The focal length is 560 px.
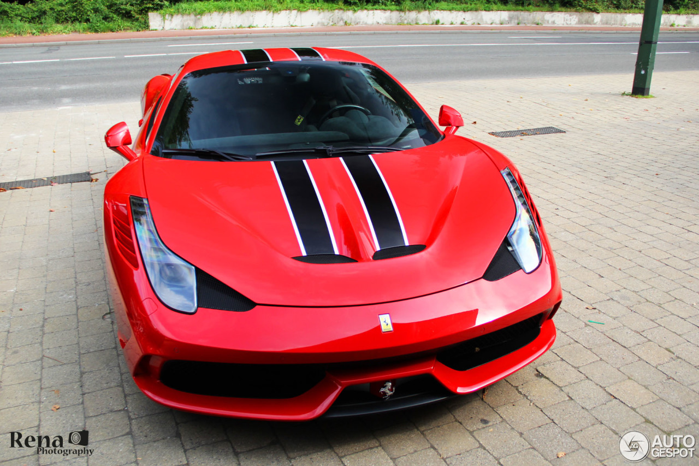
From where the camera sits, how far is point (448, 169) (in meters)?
3.01

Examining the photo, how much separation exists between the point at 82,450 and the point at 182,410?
513 mm

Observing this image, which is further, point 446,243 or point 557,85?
point 557,85

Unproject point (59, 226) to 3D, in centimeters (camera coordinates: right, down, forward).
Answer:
(-243, -5, 471)

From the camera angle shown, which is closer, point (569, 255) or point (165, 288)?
point (165, 288)

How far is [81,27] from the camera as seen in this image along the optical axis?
20875mm

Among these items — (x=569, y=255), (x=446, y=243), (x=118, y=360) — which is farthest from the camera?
(x=569, y=255)

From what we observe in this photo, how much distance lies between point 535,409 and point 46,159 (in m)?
6.23

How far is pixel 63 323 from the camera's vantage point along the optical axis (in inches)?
130

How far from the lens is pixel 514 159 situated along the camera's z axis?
654cm

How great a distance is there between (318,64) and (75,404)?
2530 mm

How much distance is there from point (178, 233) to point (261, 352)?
0.71 meters

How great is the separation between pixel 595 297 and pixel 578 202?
1.86 m

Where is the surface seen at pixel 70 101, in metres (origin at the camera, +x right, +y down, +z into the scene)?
(-4.88, -2.30, 9.86)

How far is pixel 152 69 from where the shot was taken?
41.9 ft

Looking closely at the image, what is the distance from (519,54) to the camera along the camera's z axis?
1608 cm

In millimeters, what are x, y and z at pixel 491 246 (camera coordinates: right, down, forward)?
(631, 61, 2498)

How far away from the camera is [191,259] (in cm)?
231

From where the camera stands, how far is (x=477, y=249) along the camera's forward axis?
8.09ft

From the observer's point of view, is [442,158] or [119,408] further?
[442,158]

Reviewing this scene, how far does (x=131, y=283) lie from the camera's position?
2.33 metres

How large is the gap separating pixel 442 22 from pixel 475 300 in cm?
2607

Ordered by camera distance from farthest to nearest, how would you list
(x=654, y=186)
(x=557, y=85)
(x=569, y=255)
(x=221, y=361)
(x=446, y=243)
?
(x=557, y=85) > (x=654, y=186) > (x=569, y=255) > (x=446, y=243) > (x=221, y=361)
